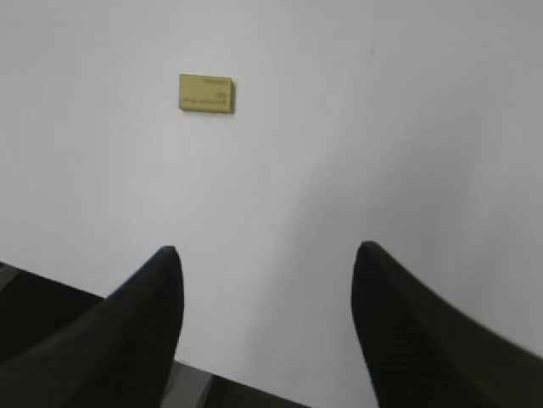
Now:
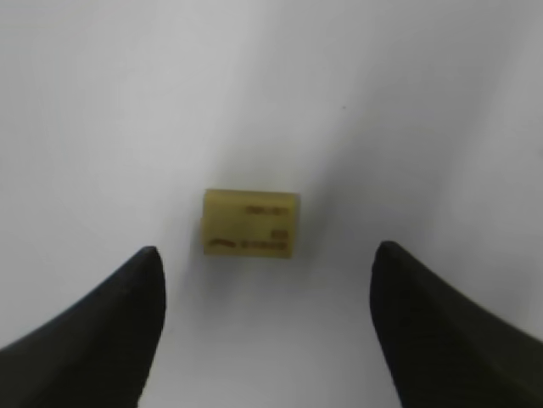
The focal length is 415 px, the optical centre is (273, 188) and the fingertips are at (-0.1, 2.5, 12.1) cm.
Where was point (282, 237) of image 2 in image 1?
[223, 97]
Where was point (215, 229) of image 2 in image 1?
[185, 91]
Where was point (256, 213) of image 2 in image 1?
[208, 82]
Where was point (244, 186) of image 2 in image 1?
[203, 75]
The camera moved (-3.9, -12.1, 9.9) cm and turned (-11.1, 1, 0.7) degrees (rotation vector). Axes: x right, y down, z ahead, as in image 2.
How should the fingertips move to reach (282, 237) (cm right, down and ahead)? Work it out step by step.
Match in image 1: (223, 97)
Lens distortion: small
Without the rotation = (223, 97) rotated by (11.1, -1, -0.7) degrees = (210, 8)
Disparity in y = 8 - 237 = -229 px
Pixels from centre = 8 - 188 = -180 px
Depth = (focal length * move down - pixels from centre * move ahead) / disparity = (415 * (-12.1) - (-180) * 9.9) / (-229) = (-5021.5 - (-1782)) / (-229) = -3239.5 / (-229) = 14.1 cm
Right of the camera = (x - centre x) * depth / focal length = (282 - 273) * 14.1 / 415 = 0.3 cm
Down from the camera = (y - centre y) * depth / focal length = (237 - 188) * 14.1 / 415 = 1.7 cm
From the fingertips = (right, down, depth) - fingertips = (0.3, 1.7, 14.1) - (-0.1, 2.5, 12.1) = (0.4, -0.8, 2.0) cm
Between the fingers? no
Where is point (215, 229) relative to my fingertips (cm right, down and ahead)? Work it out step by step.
Match in image 1: (185, 91)
Lens distortion: small
Without the rotation = (185, 91) rotated by (11.1, -1, -0.7) degrees = (169, 2)
Disparity in y = 2 - 229 = -227 px
Pixels from centre = 2 - 188 = -186 px
Depth = (focal length * move down - pixels from centre * move ahead) / disparity = (415 * (-12.1) - (-186) * 9.9) / (-227) = (-5021.5 - (-1841.4)) / (-227) = -3180.1 / (-227) = 14.0 cm
Right of the camera = (x - centre x) * depth / focal length = (215 - 273) * 14.0 / 415 = -2.0 cm
Down from the camera = (y - centre y) * depth / focal length = (229 - 188) * 14.0 / 415 = 1.4 cm
From the fingertips = (right, down, depth) - fingertips = (-2.0, 1.4, 14.0) - (-0.1, 2.5, 12.1) = (-1.9, -1.1, 1.9) cm
Between the fingers? no
